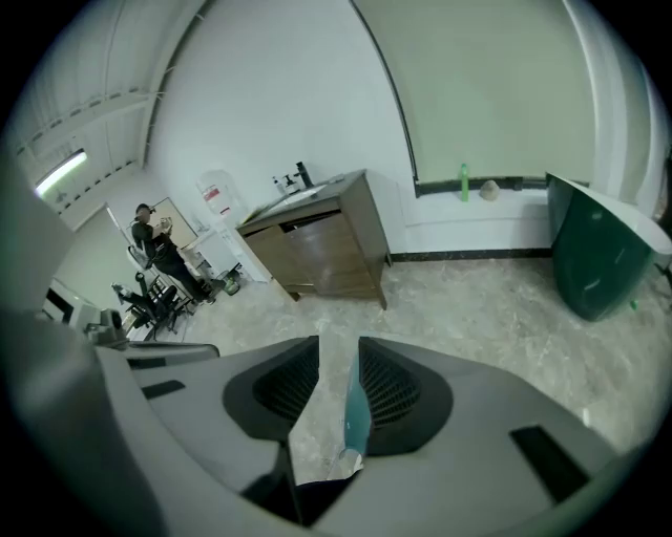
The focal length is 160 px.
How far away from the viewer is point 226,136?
0.976 m

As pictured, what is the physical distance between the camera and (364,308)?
3.416 feet

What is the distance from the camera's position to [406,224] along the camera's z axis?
1035 millimetres

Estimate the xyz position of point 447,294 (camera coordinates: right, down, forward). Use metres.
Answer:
(0.695, 0.199, 0.885)

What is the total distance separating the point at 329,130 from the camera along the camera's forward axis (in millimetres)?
788

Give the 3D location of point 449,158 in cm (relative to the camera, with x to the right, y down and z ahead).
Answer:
(71.1, -66.8, 78.1)

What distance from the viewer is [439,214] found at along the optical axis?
2.950 feet

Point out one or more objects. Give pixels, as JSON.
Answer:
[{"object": "handle", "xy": [355, 403]}, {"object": "person", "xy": [158, 246]}]

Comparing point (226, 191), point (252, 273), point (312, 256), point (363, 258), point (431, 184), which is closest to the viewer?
point (363, 258)

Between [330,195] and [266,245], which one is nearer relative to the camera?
[330,195]

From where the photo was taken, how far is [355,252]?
28.96 inches

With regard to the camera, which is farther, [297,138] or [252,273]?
[252,273]

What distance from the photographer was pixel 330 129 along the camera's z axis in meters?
0.782

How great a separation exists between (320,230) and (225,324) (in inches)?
62.56

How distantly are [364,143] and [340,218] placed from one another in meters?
0.547

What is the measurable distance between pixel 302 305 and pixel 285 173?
1.060 m

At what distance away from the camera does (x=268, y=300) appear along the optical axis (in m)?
1.502

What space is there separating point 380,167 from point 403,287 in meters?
0.805
